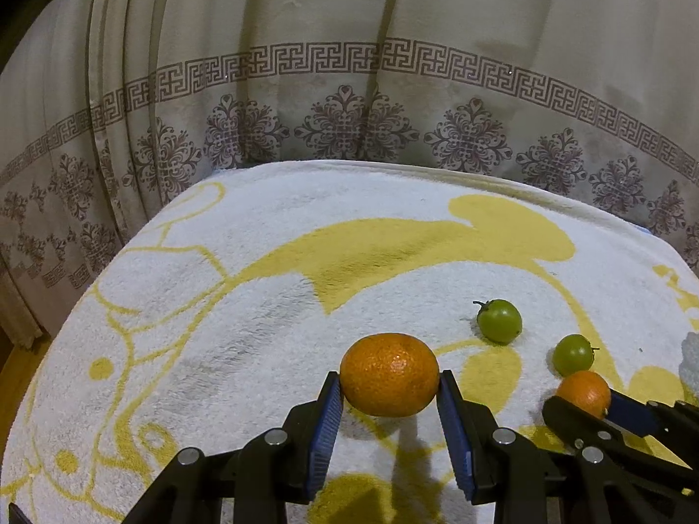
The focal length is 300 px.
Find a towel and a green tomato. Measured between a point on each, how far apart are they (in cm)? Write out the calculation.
Towel: pixel (222, 317), depth ~ 17.7 cm
Green tomato: pixel (497, 316), depth ~ 18.8 cm
Difference across the image ~ 18.0 cm
Depth difference = 18.8 - 17.7 = 1.1 cm
Total distance = sqrt(difference across the image**2 + depth difference**2) = sqrt(18.0**2 + 1.1**2) = 18.0 cm
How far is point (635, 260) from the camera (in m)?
0.30
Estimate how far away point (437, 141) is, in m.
0.41
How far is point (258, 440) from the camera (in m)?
0.08
